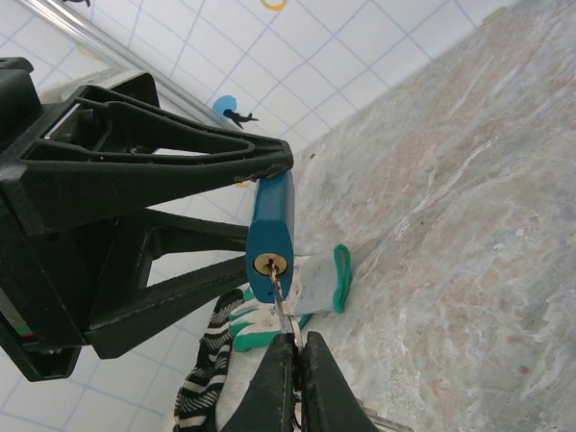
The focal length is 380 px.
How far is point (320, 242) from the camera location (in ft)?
1.53

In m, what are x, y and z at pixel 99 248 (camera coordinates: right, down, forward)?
(-0.073, 0.013, 0.146)

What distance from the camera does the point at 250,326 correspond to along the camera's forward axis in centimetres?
45.7

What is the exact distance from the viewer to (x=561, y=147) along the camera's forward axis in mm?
254

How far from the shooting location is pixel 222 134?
136 millimetres

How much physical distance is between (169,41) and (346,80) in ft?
1.08

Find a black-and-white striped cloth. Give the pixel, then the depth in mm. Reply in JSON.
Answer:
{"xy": [203, 376], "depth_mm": 474}

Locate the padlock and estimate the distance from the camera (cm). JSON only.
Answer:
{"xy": [271, 222], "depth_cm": 10.9}

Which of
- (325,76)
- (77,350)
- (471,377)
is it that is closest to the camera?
(77,350)

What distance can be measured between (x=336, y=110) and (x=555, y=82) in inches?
16.18

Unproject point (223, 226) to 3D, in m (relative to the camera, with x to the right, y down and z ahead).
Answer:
(-0.028, 0.005, 0.163)

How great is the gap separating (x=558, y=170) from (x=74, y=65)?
0.77m

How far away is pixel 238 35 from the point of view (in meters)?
0.61

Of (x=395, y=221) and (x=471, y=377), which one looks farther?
(x=395, y=221)

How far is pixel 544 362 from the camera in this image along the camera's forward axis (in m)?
0.19

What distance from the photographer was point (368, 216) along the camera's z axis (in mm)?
408

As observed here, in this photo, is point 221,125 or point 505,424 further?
point 221,125

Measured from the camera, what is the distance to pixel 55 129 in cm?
10.6

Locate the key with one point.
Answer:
(287,323)

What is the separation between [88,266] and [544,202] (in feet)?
0.86
